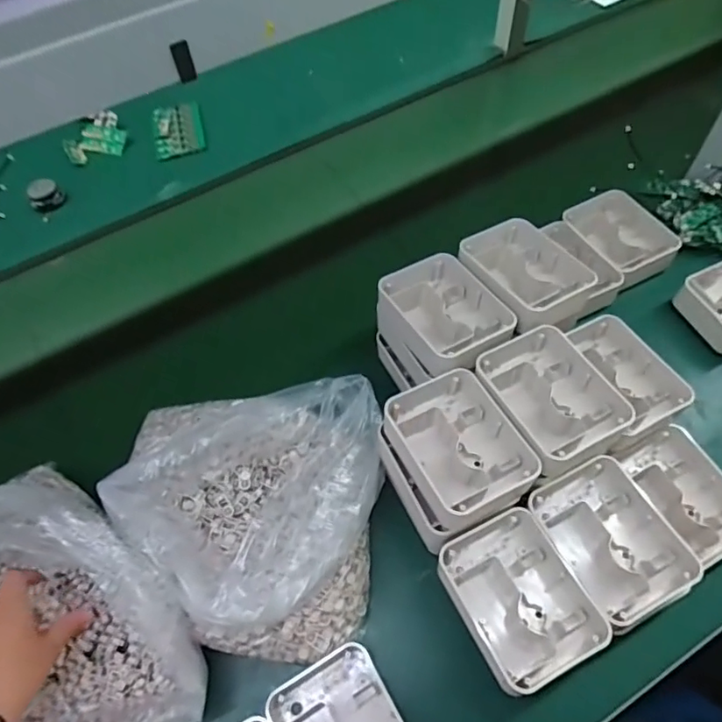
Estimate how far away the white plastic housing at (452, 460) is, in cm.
52.2
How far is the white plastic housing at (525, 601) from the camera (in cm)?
49.4
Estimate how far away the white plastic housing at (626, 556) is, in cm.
51.5
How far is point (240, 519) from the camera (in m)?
0.491
